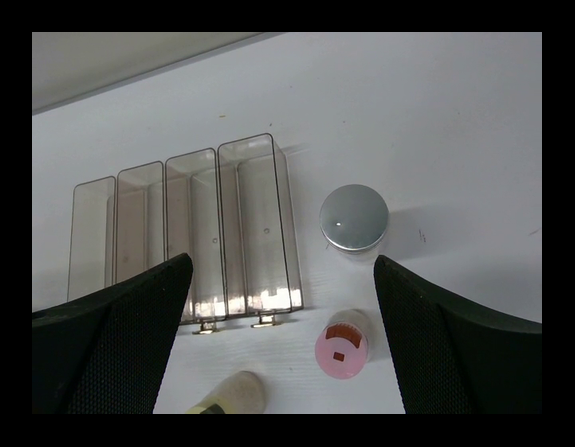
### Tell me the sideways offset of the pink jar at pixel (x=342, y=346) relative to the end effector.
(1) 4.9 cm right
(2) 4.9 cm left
1

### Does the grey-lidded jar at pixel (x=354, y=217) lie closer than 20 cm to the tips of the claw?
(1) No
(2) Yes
2

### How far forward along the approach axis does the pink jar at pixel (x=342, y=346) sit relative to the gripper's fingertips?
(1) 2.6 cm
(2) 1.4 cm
2

